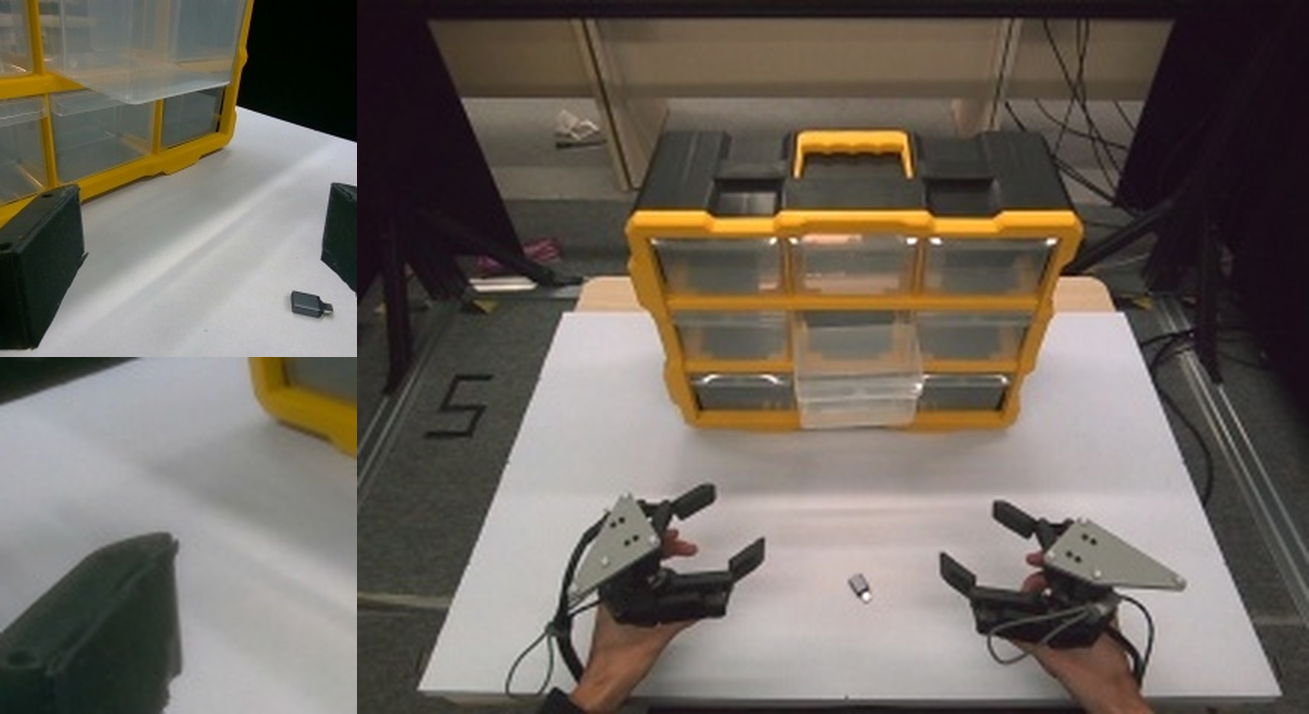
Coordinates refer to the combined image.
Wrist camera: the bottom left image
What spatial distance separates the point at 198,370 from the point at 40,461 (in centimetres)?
16.1

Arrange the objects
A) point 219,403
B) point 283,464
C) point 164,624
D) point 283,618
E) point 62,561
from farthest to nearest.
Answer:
1. point 219,403
2. point 283,464
3. point 62,561
4. point 283,618
5. point 164,624

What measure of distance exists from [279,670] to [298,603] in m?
0.039

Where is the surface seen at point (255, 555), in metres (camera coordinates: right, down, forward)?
(0.037, 0.010, 0.320)

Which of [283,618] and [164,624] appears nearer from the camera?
[164,624]

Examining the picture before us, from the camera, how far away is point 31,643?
0.240ft

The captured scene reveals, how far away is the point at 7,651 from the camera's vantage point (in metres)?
0.072

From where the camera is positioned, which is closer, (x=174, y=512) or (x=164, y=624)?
(x=164, y=624)

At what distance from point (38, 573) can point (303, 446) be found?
16.8 cm

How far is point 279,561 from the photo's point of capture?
1.021ft

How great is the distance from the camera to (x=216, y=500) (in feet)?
1.216

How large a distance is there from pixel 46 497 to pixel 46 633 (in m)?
0.349

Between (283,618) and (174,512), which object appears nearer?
(283,618)

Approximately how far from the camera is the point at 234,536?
1.109 feet

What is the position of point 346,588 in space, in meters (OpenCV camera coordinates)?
(0.073, 0.023, 0.283)

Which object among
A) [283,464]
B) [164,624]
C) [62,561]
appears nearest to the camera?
[164,624]

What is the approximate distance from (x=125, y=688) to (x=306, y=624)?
0.199 metres

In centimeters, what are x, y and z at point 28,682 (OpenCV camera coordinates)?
(-1.3, 1.4, 6.9)

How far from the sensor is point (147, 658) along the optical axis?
0.286 ft

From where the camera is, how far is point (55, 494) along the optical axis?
1.370ft

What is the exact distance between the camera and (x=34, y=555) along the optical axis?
0.366 metres

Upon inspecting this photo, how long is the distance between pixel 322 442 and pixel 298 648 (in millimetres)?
178

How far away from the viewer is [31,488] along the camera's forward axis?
43.2 cm
